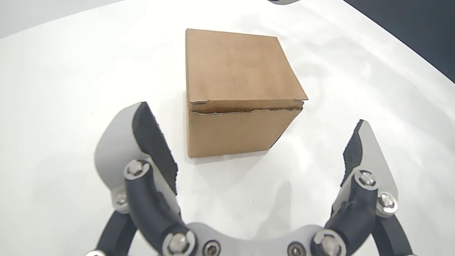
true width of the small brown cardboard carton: 8.4 cm
